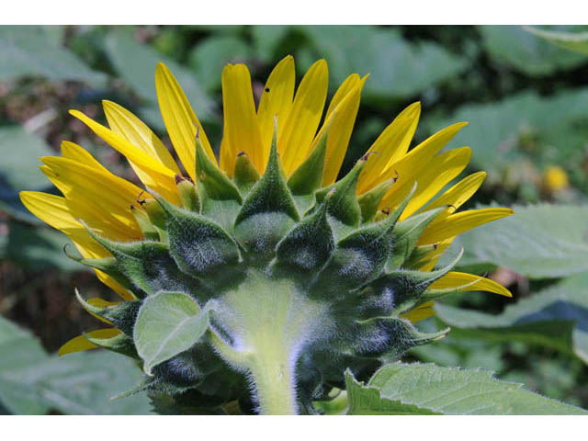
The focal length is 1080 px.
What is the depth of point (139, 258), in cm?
37.4
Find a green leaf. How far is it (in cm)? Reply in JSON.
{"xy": [445, 394], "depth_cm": 36.8}
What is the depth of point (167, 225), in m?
0.37
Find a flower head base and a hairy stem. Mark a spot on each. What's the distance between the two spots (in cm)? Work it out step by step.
Flower head base: pixel (264, 241), depth ≈ 37.4 cm
Hairy stem: pixel (268, 336), depth ≈ 37.9 cm
Gap in the image plane ≈ 3.4 cm
Depth gap = 37.9 - 37.4 = 0.5 cm
Distance = sqrt(gap in the image plane^2 + depth gap^2) = sqrt(3.4^2 + 0.5^2) = 3.4 cm
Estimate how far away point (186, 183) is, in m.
0.38
